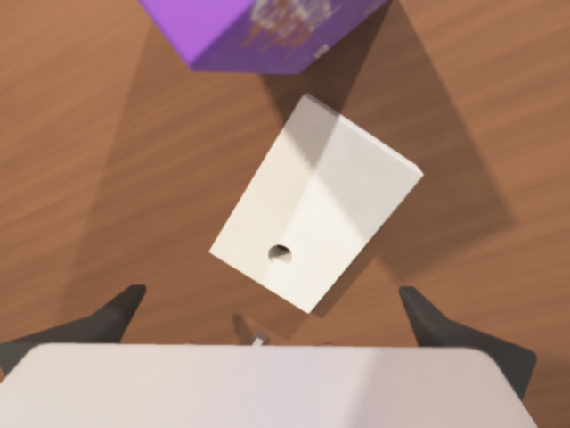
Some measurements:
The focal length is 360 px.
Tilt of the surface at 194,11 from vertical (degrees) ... 90
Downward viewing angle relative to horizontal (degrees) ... 67
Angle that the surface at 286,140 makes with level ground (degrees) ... 0
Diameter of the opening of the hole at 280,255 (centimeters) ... 1.2
